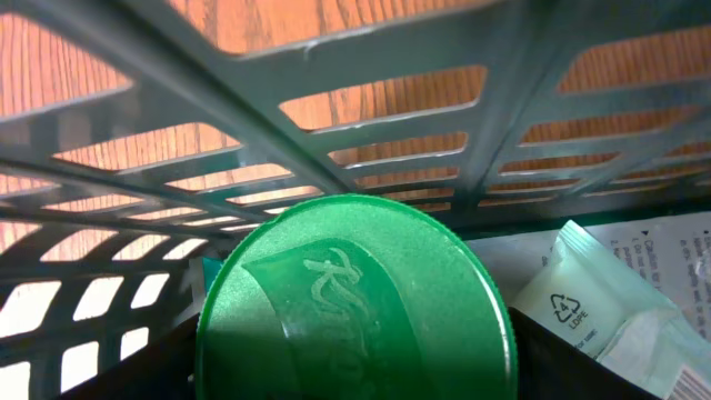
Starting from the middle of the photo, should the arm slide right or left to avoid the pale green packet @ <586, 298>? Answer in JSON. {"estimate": "left"}
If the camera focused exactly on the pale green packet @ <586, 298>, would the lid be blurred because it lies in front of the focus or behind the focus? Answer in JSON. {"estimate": "in front of the focus"}
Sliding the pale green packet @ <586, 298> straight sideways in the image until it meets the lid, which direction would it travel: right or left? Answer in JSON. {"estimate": "left"}
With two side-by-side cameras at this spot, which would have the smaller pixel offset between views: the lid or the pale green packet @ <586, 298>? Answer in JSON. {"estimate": "the pale green packet"}
